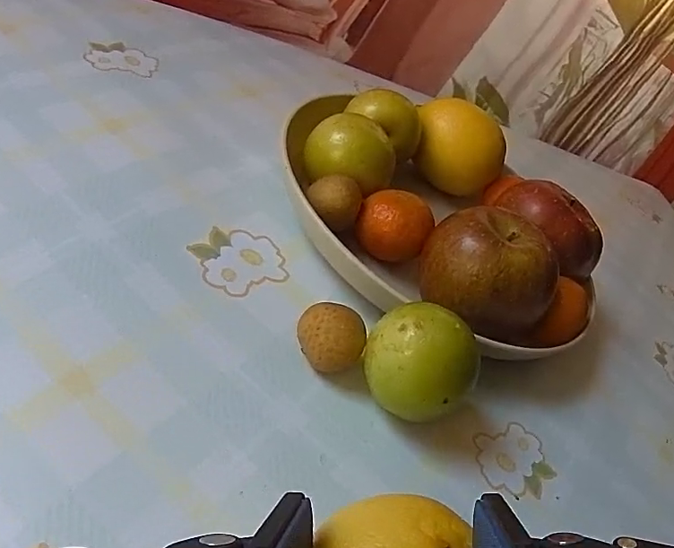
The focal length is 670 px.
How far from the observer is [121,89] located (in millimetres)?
338

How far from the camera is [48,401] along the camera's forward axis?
0.200 metres

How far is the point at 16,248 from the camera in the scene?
23.5 centimetres

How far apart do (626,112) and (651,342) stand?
387 millimetres

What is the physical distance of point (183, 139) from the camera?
1.087ft

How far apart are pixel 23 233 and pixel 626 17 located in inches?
24.34

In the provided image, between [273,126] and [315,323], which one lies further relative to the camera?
[273,126]

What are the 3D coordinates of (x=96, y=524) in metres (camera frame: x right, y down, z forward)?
(-0.072, 0.071, 0.179)

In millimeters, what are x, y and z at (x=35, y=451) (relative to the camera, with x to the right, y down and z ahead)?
(-93, 51, 186)

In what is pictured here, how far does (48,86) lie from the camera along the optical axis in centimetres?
31.3

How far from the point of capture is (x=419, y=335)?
24.0cm

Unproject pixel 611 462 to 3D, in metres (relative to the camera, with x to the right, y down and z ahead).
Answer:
(0.137, 0.093, 0.308)

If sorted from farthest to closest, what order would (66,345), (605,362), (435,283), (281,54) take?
(281,54)
(605,362)
(435,283)
(66,345)

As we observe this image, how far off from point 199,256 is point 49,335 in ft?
0.259

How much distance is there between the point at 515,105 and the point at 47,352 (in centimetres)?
60.1

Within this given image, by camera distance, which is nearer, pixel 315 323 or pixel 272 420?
pixel 272 420

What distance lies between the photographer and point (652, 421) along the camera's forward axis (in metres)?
0.352

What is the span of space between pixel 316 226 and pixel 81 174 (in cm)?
10.7

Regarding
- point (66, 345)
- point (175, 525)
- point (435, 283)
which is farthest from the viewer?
point (435, 283)

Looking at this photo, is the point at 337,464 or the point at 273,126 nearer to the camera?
the point at 337,464

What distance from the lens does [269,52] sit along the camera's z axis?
1.489 feet

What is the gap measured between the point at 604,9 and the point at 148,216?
544 mm

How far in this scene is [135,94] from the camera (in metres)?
0.341
